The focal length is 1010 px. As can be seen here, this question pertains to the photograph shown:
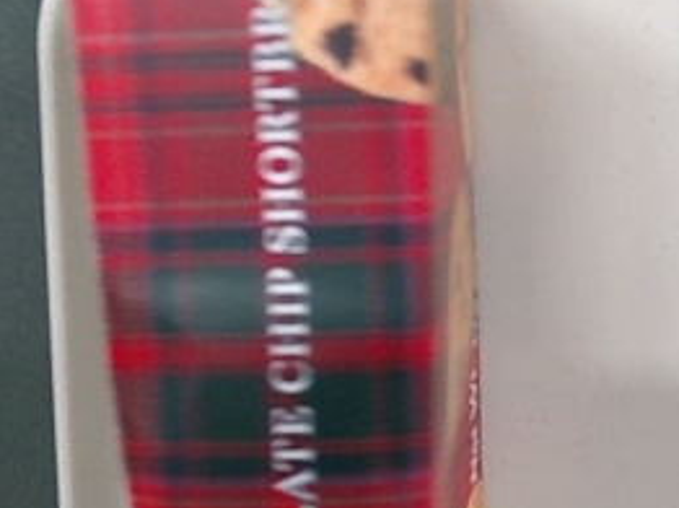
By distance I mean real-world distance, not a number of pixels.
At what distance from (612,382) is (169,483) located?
112 mm

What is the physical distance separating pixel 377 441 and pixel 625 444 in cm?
10.5

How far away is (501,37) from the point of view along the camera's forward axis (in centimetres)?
19.5

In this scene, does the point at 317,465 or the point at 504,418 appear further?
the point at 504,418

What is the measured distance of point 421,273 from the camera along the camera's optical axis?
0.111 meters

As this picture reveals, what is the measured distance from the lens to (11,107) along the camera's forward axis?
0.691 feet

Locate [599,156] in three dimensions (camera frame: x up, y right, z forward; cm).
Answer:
(1.9, 5.1, 19.5)

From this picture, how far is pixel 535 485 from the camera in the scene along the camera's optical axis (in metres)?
0.203

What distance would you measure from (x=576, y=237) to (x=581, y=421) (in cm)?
3.8

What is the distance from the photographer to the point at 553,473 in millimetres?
202

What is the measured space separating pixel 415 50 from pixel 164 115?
2.7 cm

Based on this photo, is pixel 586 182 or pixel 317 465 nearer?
pixel 317 465

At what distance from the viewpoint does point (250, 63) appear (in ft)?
0.357

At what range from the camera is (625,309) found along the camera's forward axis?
197mm

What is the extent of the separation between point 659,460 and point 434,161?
11.7 centimetres

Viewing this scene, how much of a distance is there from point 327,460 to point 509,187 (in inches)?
3.86

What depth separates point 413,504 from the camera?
0.374 ft

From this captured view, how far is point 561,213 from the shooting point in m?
0.197

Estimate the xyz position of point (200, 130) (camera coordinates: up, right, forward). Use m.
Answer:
(0.013, -0.014, 0.110)

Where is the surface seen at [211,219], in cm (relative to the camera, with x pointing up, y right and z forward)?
(0.4, -1.4, 11.1)

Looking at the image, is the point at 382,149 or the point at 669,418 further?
the point at 669,418
